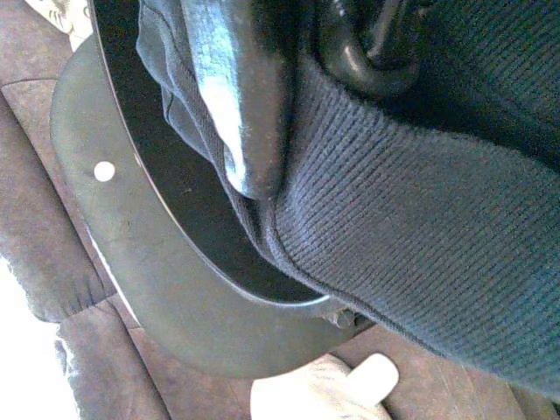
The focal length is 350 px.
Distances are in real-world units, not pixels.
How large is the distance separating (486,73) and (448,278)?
0.038 meters

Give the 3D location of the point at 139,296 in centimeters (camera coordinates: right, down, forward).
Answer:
(-14.3, 8.5, 35.6)

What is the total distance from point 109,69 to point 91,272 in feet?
2.388

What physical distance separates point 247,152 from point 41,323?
106.8 cm

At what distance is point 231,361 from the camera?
13.10 inches

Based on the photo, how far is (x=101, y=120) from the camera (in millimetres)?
363

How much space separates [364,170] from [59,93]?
43.4 cm

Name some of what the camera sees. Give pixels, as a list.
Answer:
- hanger (364,52)

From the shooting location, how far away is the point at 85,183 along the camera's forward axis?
0.367 m

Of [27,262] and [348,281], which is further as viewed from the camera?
[27,262]

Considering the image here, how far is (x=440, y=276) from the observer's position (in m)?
0.058

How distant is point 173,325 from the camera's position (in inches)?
13.59

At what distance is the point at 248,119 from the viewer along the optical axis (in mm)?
61

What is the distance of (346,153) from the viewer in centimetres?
5.9

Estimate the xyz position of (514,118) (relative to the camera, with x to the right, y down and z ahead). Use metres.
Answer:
(0.042, -0.017, 0.061)

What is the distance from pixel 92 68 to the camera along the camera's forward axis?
1.226ft

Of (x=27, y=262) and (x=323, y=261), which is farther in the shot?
(x=27, y=262)
